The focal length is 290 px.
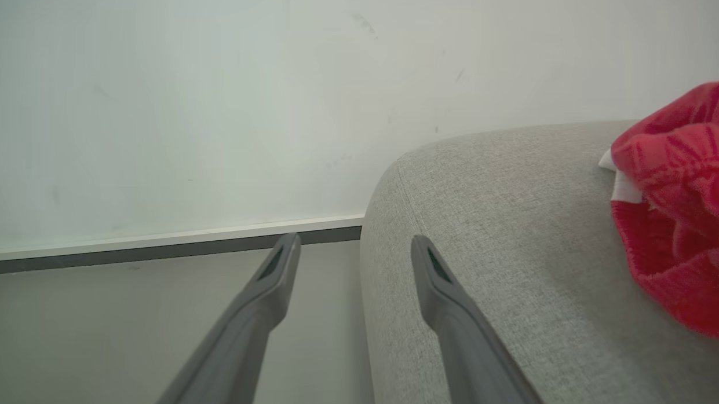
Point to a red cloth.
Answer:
[679,225]

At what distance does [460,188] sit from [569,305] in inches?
4.40

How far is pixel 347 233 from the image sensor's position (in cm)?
66.0

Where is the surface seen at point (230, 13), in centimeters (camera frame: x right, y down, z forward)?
(-18.4, -27.0, 41.7)

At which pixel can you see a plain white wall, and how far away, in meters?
[220, 110], 0.489 meters

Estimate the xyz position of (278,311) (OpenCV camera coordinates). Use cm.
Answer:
(-2.5, 3.4, 8.4)

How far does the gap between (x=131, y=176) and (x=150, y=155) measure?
2.64 inches

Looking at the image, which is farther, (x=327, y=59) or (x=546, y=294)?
(x=327, y=59)

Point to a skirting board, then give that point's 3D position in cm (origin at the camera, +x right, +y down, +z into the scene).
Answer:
(163, 240), at (-43.5, 8.5, 61.3)

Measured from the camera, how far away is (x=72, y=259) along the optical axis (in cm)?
62.2

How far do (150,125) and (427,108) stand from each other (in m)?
0.484

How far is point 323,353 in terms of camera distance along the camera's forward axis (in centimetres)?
45.2

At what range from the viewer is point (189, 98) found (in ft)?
1.552

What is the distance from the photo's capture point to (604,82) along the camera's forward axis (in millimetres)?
516

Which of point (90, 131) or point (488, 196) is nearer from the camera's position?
point (488, 196)

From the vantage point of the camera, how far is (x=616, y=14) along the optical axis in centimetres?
45.3

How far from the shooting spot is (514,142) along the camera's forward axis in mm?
261

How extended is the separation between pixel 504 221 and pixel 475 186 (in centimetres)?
4.4

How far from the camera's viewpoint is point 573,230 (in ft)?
0.522

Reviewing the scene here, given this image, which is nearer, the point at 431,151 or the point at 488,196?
the point at 488,196
